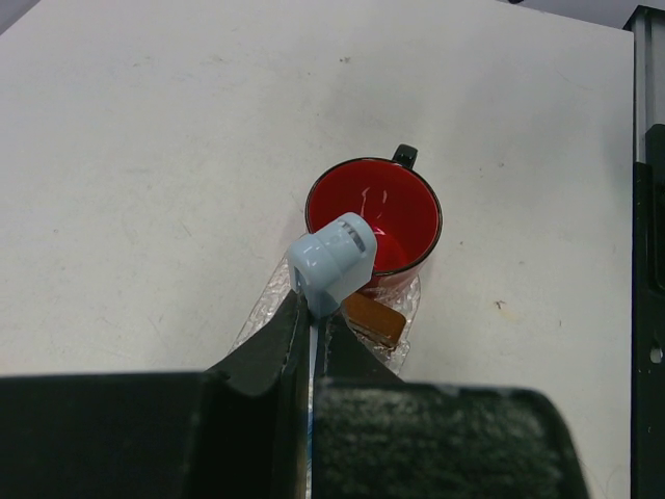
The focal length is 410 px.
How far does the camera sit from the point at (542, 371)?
The point at (542, 371) sits about 30.9 centimeters away.

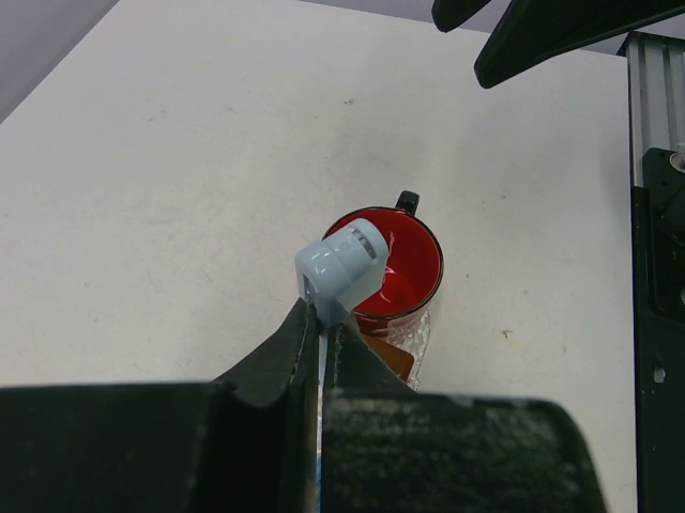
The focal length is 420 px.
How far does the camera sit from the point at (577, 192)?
The point at (577, 192) sits about 43.1 centimeters away.

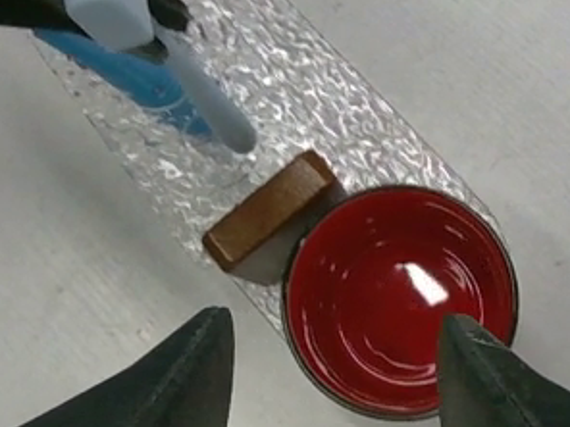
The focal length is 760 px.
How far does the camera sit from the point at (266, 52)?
The point at (266, 52) sits about 40.2 centimeters away.

